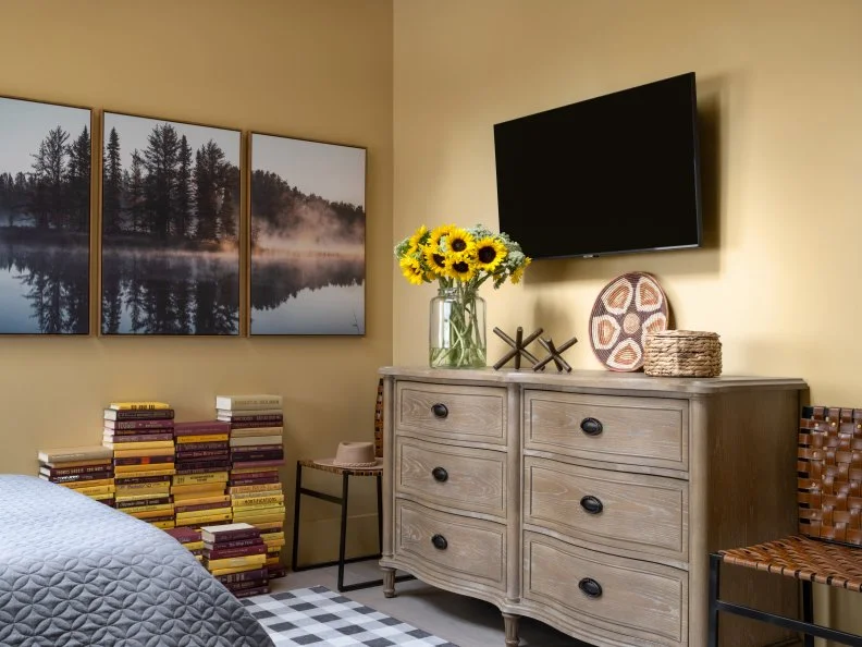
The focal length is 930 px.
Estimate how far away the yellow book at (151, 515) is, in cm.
367.0
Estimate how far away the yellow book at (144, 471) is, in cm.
365.7
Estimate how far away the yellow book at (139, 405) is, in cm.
369.1
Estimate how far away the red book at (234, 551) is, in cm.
369.1
